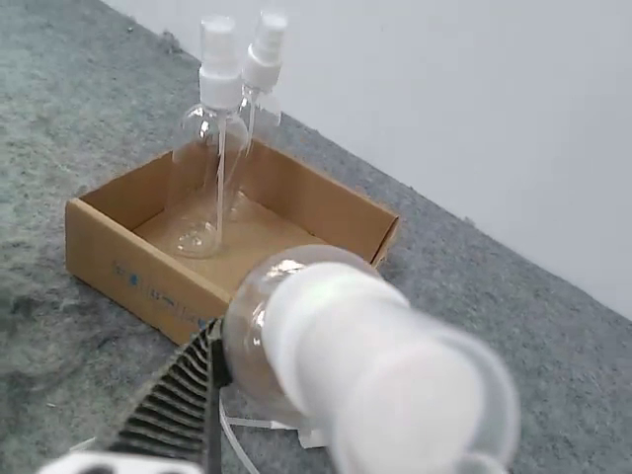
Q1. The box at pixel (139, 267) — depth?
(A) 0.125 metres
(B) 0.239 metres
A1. (B) 0.239 metres

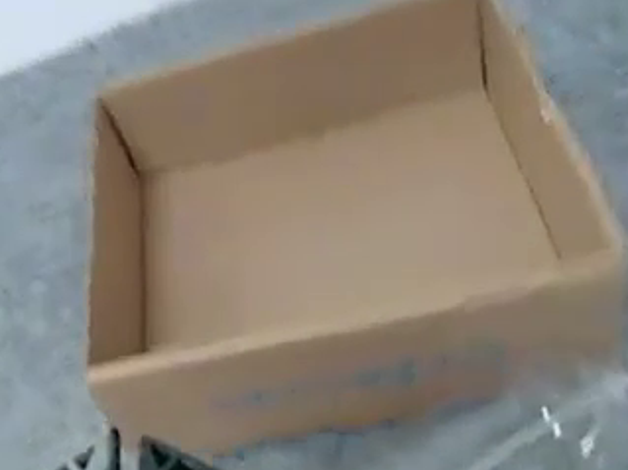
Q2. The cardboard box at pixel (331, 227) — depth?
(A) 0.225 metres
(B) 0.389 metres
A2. (B) 0.389 metres

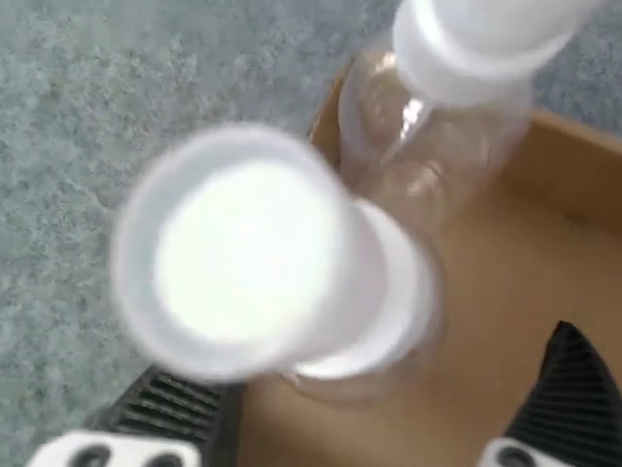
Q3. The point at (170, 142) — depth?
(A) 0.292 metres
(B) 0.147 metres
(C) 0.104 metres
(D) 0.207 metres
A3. (D) 0.207 metres

